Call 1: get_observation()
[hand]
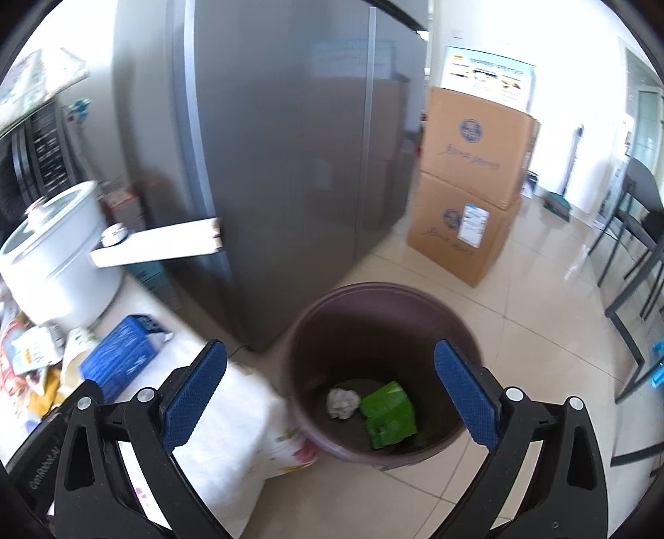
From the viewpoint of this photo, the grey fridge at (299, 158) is 40.7 centimetres away.
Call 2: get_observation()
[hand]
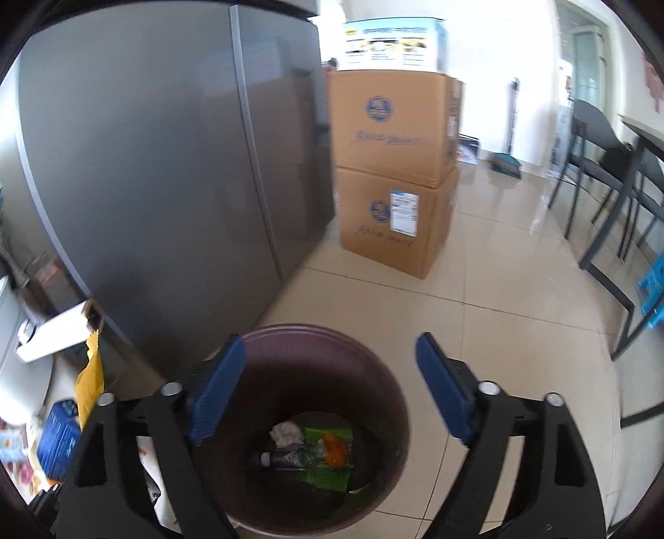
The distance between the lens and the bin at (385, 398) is 26.9 centimetres.
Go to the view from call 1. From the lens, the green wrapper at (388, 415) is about 43.7 centimetres away.
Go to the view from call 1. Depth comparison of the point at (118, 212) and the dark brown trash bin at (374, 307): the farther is the point at (118, 212).
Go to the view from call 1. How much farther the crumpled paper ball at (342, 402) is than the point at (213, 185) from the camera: 18.1 centimetres.
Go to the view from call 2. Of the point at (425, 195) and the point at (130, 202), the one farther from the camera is the point at (425, 195).
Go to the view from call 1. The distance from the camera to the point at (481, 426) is 6.0 centimetres.
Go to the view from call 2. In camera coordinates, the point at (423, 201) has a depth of 62.3 centimetres.
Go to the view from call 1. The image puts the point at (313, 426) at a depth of 22.5 centimetres.
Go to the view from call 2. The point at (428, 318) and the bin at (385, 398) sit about 44.3 centimetres from each other.
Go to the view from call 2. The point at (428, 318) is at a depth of 66.3 centimetres.
